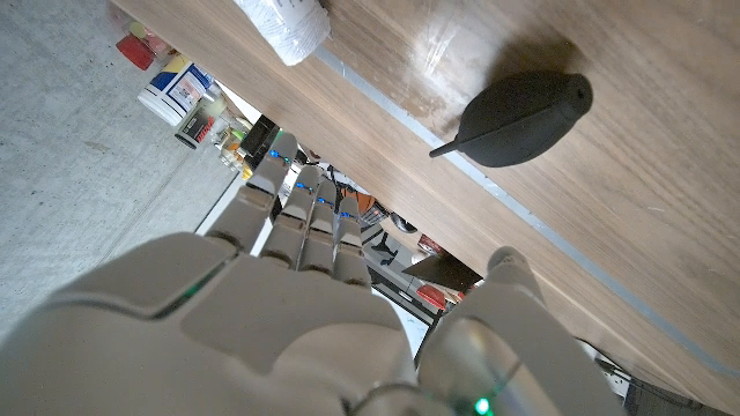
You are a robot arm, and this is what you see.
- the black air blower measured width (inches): 1.9
